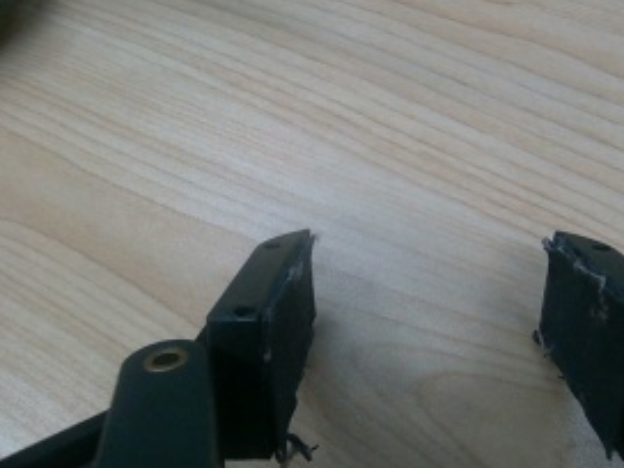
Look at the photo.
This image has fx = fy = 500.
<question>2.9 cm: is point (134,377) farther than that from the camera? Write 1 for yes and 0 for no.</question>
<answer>1</answer>
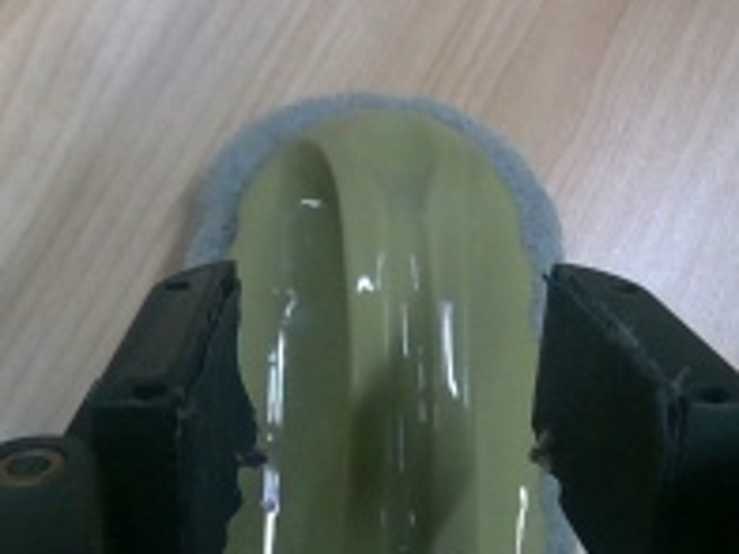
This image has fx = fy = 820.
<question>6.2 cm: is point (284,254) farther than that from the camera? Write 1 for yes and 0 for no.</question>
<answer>1</answer>
